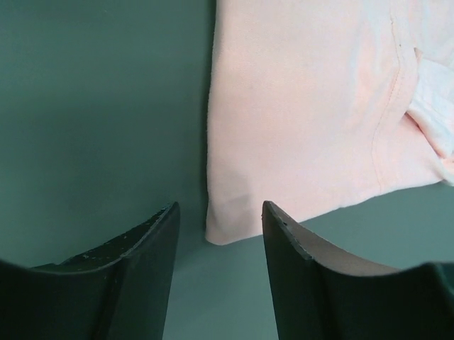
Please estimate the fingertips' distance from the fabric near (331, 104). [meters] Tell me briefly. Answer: Estimated at 0.107 m.
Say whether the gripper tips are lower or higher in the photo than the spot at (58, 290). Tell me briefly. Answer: In the photo, the gripper tips appear higher than the spot at (58, 290).
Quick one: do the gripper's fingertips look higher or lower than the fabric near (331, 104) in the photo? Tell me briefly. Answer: In the photo, the gripper's fingertips appear lower than the fabric near (331, 104).
